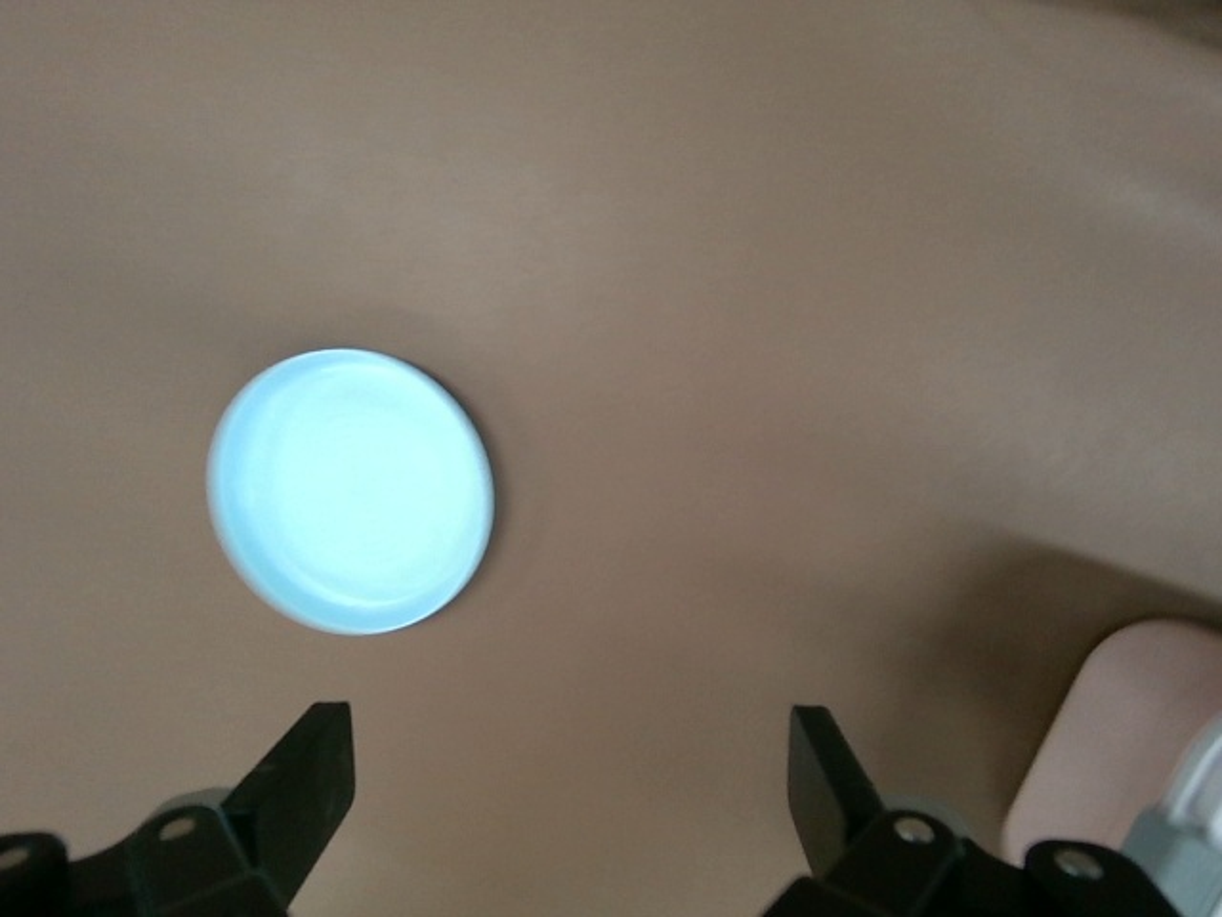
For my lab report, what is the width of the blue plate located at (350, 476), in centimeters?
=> approx. 19.0 cm
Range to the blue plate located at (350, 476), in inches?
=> approx. 19.0 in
